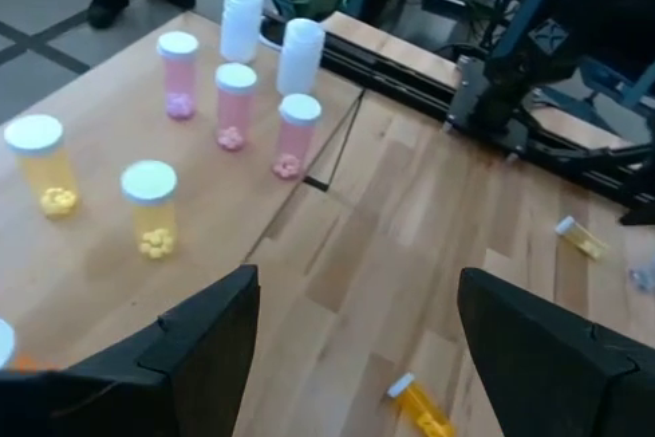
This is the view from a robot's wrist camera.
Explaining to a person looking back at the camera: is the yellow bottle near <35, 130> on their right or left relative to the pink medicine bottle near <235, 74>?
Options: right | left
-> right
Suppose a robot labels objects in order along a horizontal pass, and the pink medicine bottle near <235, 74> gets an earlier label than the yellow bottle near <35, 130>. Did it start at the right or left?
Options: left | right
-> right
